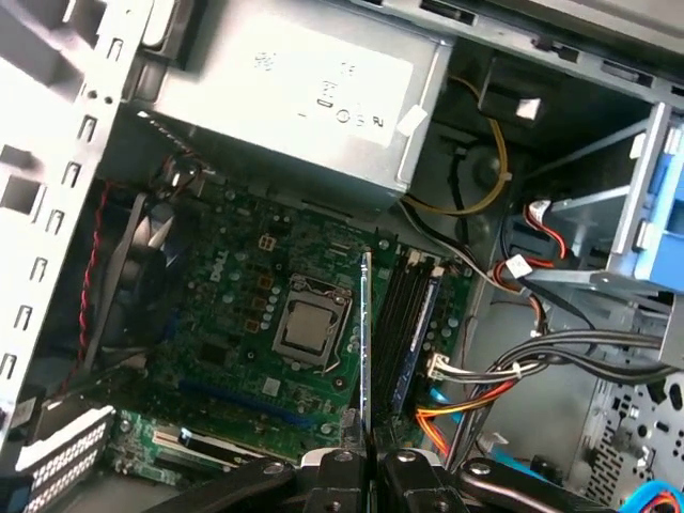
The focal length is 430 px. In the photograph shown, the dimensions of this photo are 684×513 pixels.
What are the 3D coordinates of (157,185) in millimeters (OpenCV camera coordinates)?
(-116, -49, 267)

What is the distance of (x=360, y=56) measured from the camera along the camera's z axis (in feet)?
0.678

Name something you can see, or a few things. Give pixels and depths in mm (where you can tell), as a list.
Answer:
- ram (366,342)
- fan (144,268): 233 mm
- similar blue stick (414,342): 329 mm
- socket (311,326): 341 mm
- power supply (290,87): 206 mm

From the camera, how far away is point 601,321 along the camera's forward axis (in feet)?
1.019

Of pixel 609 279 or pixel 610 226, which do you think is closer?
pixel 609 279

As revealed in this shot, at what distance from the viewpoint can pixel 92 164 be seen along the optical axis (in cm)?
18.8

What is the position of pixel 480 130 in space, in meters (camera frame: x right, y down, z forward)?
(0.115, -0.108, 0.346)

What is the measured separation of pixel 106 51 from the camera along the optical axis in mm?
189

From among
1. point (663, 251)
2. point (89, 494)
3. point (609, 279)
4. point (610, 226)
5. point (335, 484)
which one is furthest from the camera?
point (89, 494)

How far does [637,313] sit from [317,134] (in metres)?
0.281

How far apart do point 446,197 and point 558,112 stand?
0.116 m

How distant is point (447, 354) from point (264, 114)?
0.237m

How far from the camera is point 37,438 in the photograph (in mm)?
235

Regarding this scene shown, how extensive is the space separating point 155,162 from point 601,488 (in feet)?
1.377

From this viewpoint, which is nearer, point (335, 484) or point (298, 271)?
point (335, 484)

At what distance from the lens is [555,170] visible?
1.006ft

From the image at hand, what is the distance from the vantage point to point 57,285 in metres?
0.193

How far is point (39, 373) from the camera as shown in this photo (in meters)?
0.197
